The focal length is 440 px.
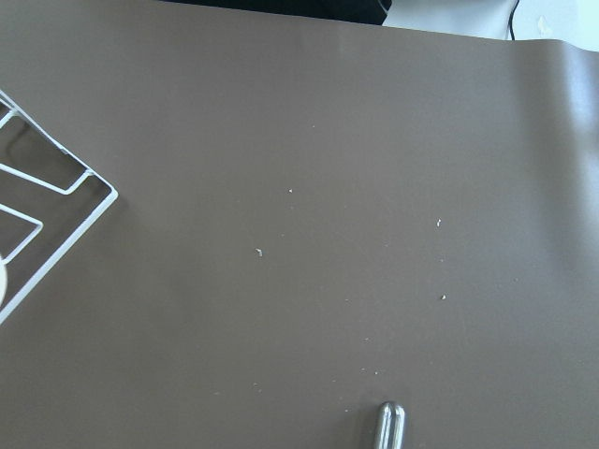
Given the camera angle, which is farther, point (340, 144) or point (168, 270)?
point (340, 144)

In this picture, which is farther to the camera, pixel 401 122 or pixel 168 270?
pixel 401 122

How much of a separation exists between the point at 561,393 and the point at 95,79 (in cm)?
52.1

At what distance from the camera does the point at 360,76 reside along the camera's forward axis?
16.97 inches

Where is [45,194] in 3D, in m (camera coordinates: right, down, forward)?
(-0.208, -0.027, 0.356)

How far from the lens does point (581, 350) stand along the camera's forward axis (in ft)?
1.409

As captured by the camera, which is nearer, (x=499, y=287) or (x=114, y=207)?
(x=114, y=207)

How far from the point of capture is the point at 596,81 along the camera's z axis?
48.6 centimetres

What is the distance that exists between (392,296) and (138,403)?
0.765 ft

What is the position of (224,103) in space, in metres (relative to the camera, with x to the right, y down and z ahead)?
(-0.070, -0.114, 0.400)

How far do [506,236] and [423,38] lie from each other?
22.0 cm

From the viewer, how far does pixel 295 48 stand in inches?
16.62

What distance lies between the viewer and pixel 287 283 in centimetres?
38.4

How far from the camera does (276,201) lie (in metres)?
0.394

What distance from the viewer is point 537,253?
1.434 feet

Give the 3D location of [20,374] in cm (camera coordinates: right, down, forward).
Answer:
(-21.6, 11.4, 33.4)

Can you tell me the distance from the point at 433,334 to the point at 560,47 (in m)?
0.353

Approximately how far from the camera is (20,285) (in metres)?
0.342

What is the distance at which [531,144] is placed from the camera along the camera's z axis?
45.7cm

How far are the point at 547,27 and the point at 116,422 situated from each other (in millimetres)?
719

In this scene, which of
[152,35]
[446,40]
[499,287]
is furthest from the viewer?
[446,40]

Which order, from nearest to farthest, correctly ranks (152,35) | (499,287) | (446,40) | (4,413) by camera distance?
(4,413), (152,35), (499,287), (446,40)

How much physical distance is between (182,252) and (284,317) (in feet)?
0.342
